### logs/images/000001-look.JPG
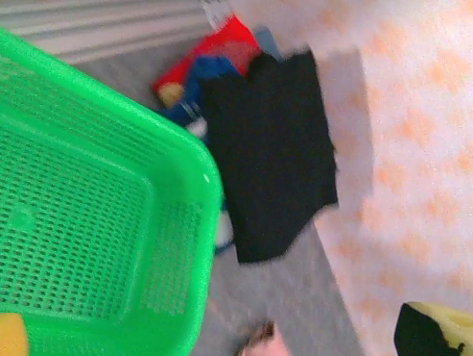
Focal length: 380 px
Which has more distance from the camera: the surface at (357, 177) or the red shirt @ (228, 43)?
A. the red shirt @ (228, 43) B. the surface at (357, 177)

B.

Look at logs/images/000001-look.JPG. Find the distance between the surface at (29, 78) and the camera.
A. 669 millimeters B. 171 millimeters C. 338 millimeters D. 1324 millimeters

C.

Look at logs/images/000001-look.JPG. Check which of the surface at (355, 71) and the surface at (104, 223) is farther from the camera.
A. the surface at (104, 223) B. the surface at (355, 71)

B.

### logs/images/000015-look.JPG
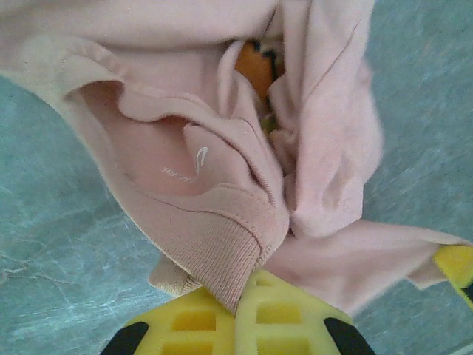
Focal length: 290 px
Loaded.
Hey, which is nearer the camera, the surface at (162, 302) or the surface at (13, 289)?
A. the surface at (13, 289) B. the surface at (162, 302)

A.

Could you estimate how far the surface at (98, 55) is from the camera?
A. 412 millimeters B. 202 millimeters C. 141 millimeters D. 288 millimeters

B.

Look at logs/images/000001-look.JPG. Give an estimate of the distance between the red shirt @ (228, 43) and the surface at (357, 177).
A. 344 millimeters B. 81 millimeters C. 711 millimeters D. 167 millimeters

A.

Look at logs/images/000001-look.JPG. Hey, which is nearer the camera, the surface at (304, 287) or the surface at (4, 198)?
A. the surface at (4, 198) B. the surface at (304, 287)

A.

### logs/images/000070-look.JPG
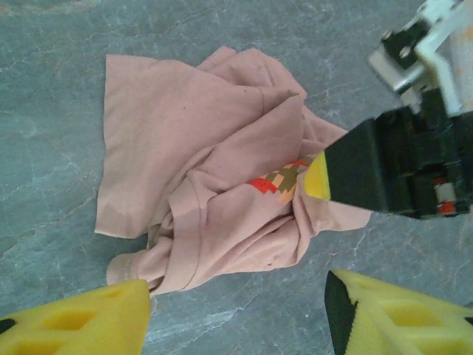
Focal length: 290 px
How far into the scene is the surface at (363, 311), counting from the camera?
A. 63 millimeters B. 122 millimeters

A.

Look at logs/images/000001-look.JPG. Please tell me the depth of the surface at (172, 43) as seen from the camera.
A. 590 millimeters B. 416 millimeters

A.

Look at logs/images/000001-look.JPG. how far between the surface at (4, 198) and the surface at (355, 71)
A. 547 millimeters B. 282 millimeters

A.

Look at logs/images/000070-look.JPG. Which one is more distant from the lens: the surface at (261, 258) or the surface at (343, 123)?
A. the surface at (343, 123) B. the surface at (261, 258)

A.

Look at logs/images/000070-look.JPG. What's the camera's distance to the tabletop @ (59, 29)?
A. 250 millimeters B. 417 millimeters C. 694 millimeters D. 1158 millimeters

A.

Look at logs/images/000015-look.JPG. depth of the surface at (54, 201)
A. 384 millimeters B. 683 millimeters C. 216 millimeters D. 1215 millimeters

C.

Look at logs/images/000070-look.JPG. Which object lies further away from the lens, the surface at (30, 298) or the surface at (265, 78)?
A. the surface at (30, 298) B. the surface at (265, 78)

B.

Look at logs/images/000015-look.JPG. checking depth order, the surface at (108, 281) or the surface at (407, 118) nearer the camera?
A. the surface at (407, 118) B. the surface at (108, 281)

B.

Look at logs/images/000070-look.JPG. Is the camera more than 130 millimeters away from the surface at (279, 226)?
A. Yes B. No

A.

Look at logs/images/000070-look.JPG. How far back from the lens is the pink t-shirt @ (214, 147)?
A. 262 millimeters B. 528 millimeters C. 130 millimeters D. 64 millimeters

A.

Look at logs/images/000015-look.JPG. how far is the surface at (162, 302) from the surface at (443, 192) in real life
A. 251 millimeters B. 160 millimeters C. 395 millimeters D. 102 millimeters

C.

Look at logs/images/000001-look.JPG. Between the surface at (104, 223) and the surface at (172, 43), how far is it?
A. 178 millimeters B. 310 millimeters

B.

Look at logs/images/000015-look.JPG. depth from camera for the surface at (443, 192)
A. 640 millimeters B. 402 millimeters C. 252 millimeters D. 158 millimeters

B.

